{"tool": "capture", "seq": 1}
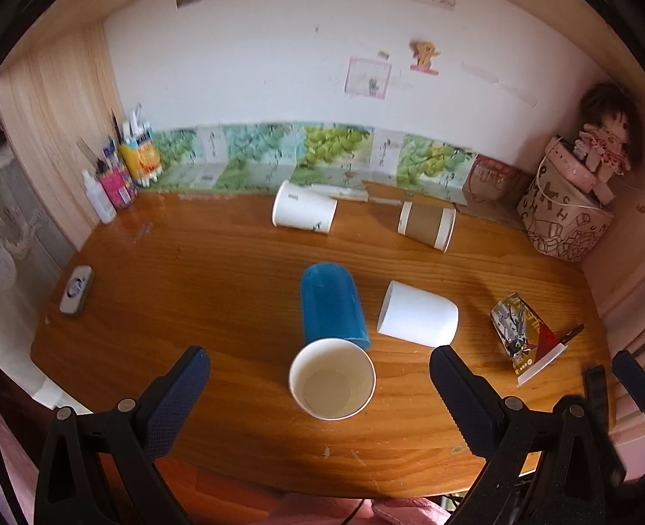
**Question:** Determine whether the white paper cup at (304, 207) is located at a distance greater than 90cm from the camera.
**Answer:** No

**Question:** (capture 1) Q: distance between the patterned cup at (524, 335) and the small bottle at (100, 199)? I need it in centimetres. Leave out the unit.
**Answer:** 75

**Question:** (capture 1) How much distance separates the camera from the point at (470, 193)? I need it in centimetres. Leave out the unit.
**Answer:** 50

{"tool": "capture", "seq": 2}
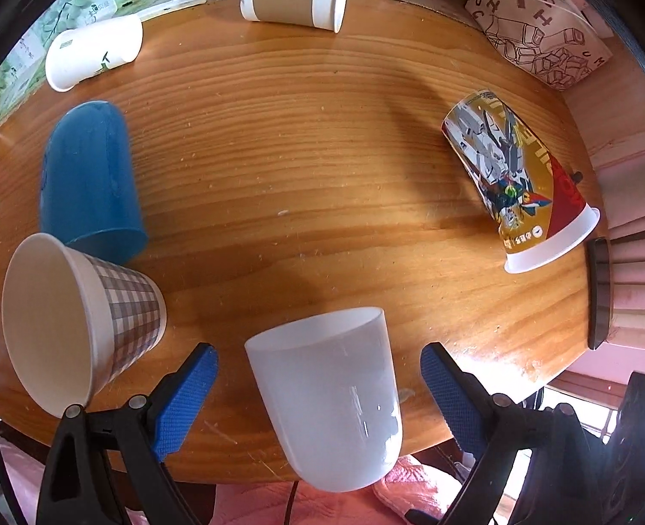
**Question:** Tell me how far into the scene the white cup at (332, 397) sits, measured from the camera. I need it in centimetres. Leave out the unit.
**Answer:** 9

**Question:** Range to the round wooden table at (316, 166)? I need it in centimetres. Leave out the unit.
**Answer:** 16

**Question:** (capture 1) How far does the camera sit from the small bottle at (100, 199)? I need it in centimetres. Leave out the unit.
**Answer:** 39

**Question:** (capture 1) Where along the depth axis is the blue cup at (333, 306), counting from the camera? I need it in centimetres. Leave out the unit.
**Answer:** 27

